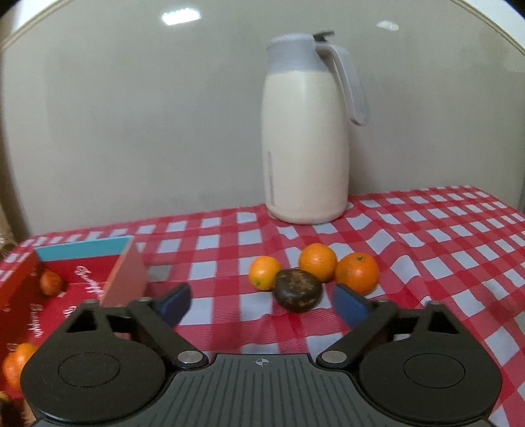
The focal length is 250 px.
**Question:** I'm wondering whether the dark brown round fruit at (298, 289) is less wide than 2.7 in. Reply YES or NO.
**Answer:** YES

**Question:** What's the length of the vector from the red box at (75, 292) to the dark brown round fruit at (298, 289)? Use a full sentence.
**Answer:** The Euclidean distance from the red box at (75, 292) to the dark brown round fruit at (298, 289) measures 10.1 in.

